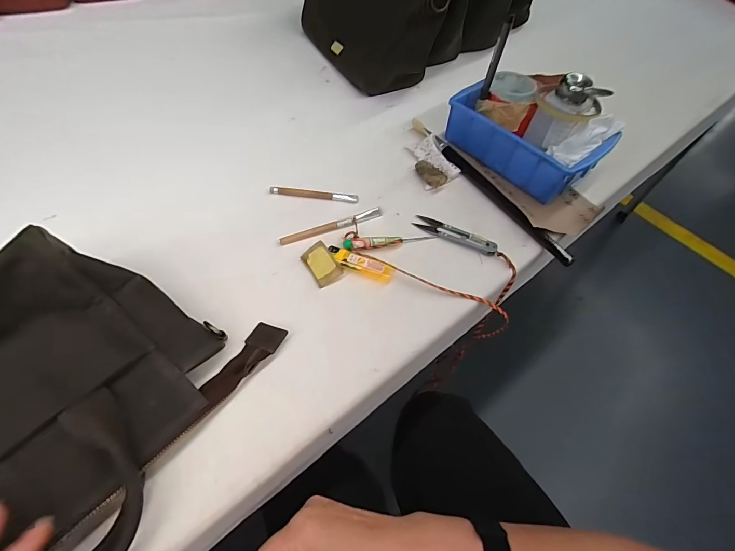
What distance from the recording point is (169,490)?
11.90 inches

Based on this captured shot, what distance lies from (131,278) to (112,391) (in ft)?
0.307

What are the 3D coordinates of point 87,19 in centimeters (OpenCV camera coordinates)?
(-51.2, -46.9, 70.0)

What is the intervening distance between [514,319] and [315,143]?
1.328 meters

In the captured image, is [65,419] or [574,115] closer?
[65,419]

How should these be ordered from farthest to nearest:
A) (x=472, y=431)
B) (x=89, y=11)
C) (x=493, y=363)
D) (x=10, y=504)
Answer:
(x=493, y=363)
(x=89, y=11)
(x=472, y=431)
(x=10, y=504)

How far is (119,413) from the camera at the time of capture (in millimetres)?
295

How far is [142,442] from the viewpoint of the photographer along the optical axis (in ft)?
0.963

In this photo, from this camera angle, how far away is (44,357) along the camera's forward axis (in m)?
0.291

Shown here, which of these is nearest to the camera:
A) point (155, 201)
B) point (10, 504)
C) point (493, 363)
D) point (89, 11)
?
point (10, 504)

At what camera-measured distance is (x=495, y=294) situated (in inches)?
17.45

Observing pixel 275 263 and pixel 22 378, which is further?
pixel 275 263

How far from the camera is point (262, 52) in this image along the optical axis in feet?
2.269

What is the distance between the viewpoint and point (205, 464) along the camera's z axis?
1.030 feet

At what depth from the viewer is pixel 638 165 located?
1.854ft

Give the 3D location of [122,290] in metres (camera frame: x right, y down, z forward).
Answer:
(-0.211, 0.013, 0.328)

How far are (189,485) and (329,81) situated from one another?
602mm

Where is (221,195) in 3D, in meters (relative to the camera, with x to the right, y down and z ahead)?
(-0.184, -0.101, 0.484)

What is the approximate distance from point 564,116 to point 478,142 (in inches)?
4.26

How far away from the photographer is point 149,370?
315 millimetres

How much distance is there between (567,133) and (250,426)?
0.510 metres

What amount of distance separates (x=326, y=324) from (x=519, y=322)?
4.609ft

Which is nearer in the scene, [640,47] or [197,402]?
[197,402]
